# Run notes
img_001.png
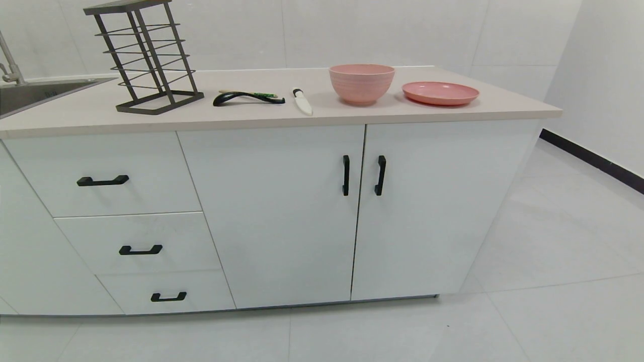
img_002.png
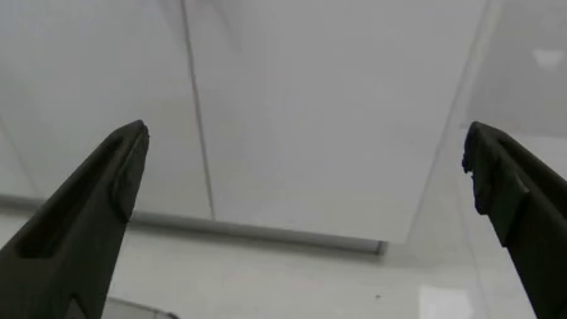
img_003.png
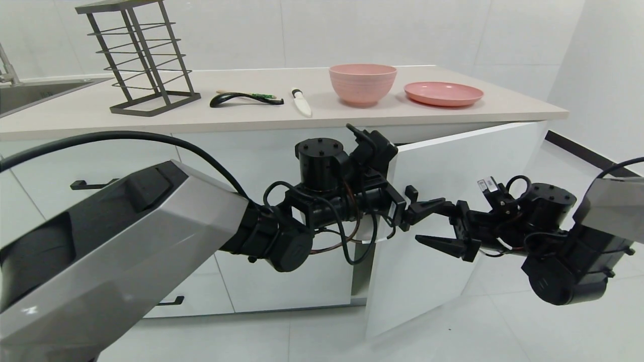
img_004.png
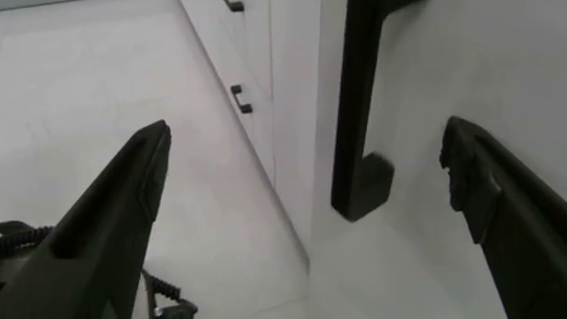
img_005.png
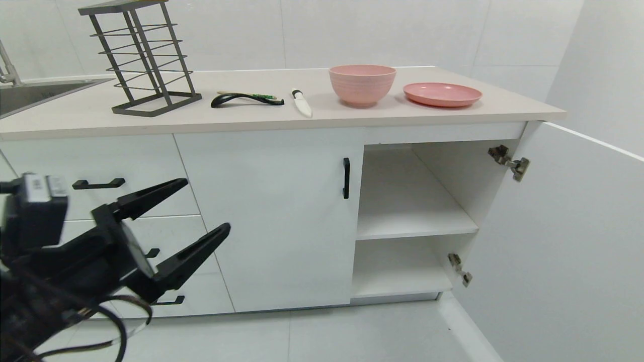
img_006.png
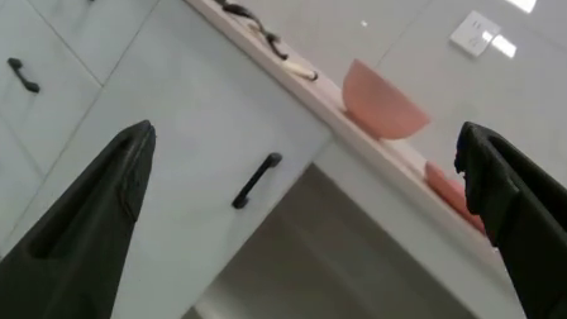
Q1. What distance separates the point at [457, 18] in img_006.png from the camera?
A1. 103.6 cm

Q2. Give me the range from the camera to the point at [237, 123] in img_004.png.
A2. 113.4 cm

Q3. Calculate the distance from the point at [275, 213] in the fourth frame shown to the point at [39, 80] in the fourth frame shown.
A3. 100.0 cm

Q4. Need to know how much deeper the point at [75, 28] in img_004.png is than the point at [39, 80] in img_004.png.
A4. 26.7 cm

